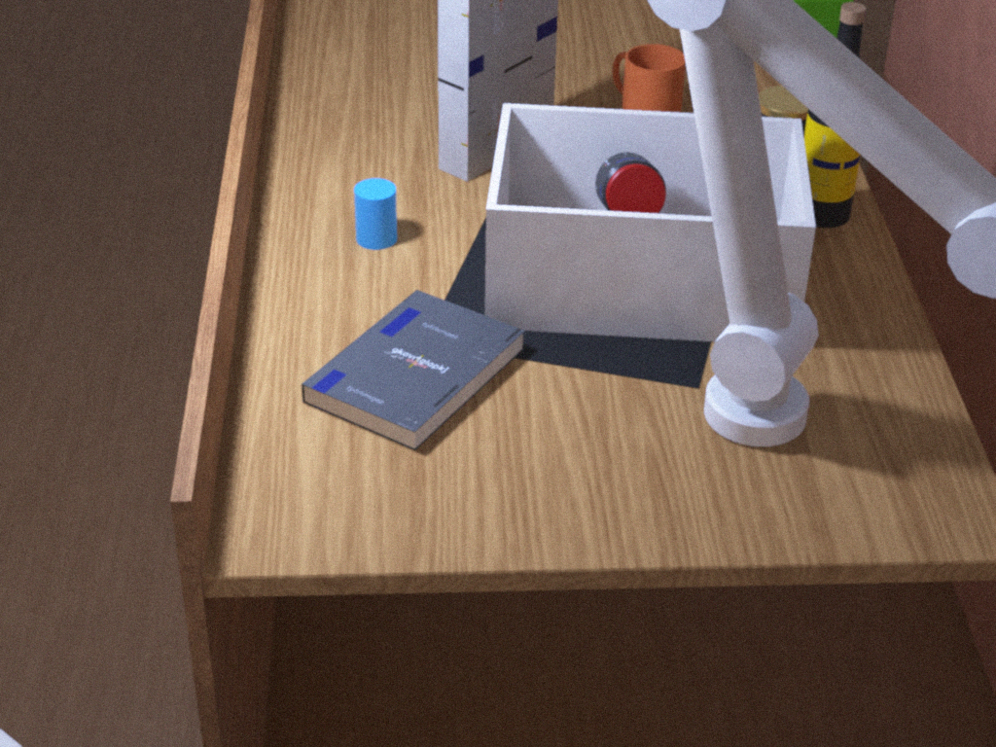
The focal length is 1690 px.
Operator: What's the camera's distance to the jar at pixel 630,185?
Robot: Somewhere near 2.07 m.
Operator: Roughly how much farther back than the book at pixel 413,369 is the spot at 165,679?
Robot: About 0.49 m.
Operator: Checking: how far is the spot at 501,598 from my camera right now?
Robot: About 2.58 m.
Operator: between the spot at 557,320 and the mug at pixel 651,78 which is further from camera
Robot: The mug at pixel 651,78.
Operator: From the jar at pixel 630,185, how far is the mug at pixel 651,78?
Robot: 0.39 m
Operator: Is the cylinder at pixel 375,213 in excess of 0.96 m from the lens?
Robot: Yes
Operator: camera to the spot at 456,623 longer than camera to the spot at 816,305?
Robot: Yes
